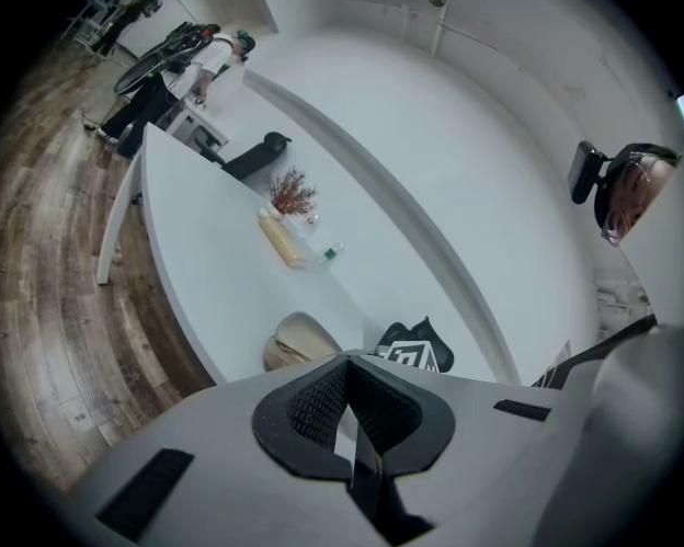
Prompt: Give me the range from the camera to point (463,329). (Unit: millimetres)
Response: around 1037 millimetres

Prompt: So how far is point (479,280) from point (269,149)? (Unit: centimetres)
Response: around 182.2 centimetres

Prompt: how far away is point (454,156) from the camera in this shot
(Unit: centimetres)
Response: around 88.3 centimetres

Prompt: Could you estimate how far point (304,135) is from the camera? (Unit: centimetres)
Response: around 115.4 centimetres

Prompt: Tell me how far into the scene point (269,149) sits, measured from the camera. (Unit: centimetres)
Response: around 110.2 centimetres

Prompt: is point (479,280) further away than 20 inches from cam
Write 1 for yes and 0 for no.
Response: 1

